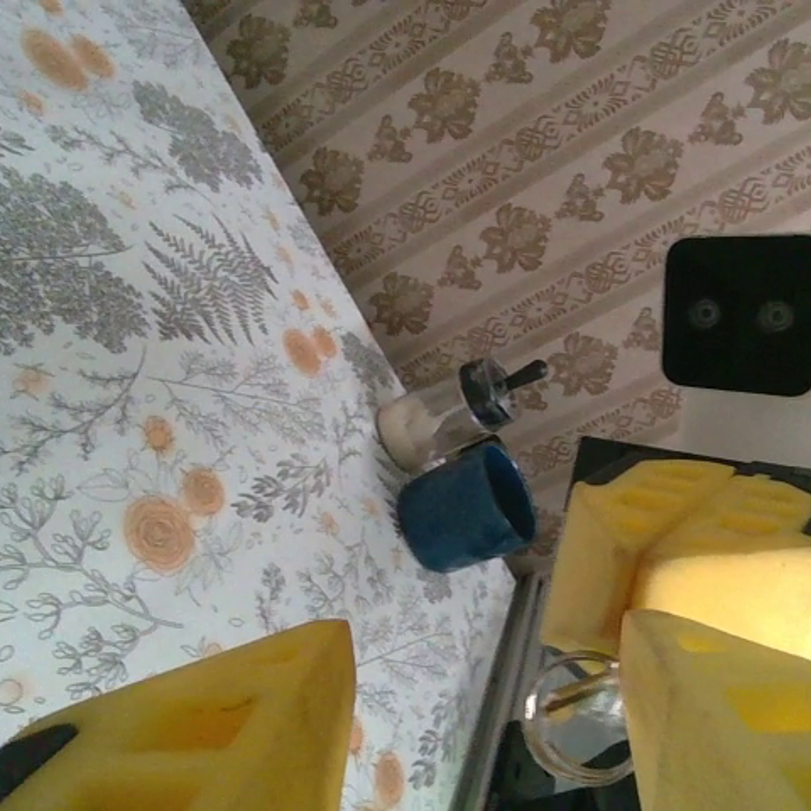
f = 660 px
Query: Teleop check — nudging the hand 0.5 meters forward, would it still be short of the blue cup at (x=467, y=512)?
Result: no
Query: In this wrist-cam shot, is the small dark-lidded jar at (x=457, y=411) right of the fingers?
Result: no
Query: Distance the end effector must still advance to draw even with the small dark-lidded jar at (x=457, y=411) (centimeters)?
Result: That'd be 41.5 centimeters.
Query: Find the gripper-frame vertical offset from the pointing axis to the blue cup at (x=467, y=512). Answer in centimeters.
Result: It's 22.2 centimeters down in the gripper's frame.
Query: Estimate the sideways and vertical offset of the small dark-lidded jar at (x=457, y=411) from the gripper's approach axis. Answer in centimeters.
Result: You'd move 1.9 centimeters left and 16.8 centimeters down.
